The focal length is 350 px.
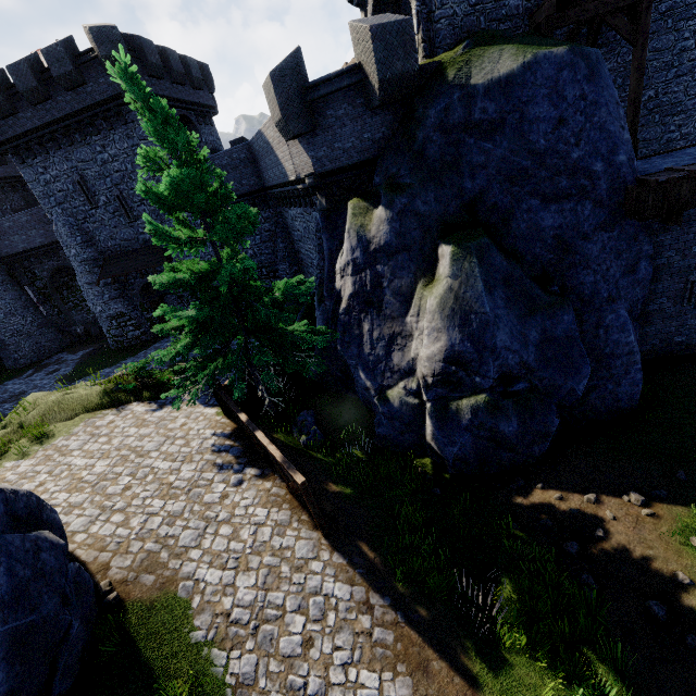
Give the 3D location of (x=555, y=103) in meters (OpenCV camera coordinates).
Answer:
(5.53, -6.52, 9.29)

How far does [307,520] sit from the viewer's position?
852 cm

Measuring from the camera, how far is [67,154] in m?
21.7

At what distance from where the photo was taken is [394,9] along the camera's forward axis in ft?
43.5

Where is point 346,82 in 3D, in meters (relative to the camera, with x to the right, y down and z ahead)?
(-0.05, -8.18, 10.71)

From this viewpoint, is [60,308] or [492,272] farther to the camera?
[60,308]

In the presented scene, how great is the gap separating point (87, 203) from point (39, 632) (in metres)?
26.0

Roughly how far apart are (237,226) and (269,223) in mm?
14855

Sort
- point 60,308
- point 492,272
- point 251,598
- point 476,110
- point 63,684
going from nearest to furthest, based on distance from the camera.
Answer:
point 63,684, point 251,598, point 492,272, point 476,110, point 60,308

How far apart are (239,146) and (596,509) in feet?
78.2

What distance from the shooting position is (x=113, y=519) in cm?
871

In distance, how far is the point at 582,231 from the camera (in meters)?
9.59

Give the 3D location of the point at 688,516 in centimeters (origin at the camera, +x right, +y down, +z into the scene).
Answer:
(733, 361, 748)

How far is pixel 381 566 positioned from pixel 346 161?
12174mm

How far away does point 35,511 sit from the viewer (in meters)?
6.42

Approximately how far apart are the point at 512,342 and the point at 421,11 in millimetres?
10852

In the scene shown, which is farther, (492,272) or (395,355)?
(395,355)

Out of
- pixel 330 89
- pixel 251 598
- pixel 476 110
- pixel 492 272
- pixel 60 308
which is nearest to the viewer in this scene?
pixel 251 598

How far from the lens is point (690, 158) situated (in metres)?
10.5

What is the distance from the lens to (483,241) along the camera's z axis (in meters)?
9.27

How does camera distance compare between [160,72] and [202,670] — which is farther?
[160,72]

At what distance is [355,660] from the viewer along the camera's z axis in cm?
634

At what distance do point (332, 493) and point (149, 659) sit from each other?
15.7 ft
